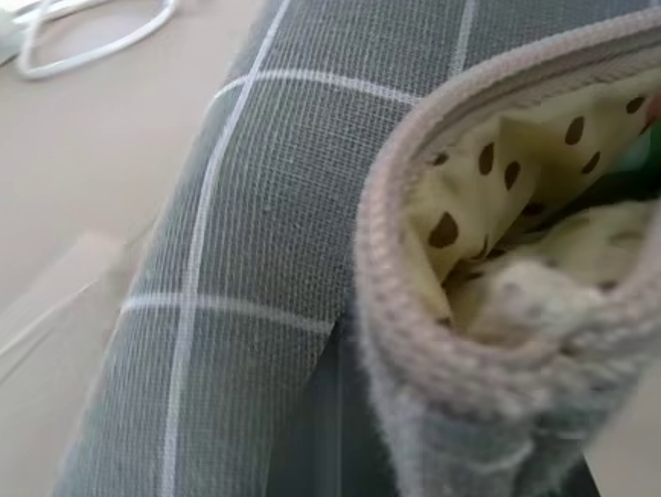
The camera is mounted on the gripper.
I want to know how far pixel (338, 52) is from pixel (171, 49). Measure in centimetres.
31.4 cm
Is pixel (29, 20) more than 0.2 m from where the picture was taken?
yep
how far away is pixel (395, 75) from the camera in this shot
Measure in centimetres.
10.4 cm
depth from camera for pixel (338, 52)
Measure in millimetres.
107 mm
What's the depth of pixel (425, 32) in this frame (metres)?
0.107 m
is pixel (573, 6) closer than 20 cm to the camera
yep
